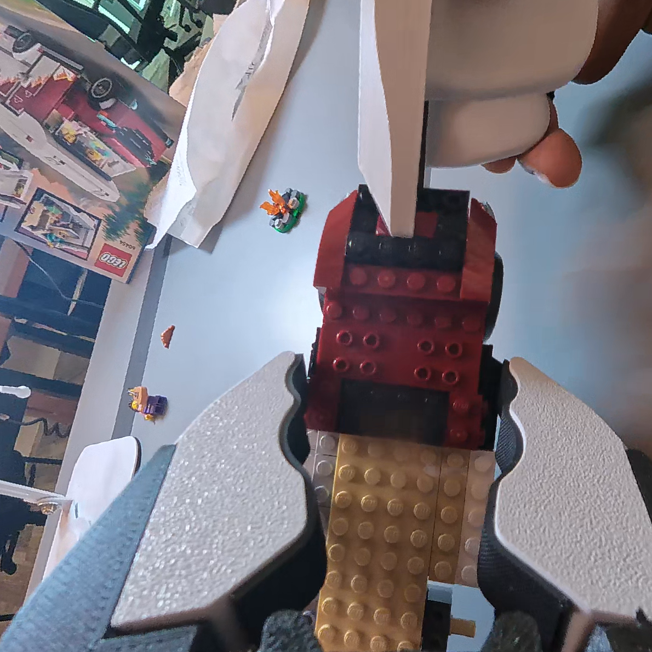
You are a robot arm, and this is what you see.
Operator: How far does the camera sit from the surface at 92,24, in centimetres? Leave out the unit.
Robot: 382.1
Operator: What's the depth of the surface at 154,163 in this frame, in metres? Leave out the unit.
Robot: 0.595
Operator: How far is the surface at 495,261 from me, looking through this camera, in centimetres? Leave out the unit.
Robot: 12.8
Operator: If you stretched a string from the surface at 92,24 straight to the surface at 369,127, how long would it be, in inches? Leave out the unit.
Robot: 176.7
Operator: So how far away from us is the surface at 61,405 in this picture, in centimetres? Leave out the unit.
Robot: 183.1
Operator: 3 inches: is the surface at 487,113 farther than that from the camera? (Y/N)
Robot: Y.
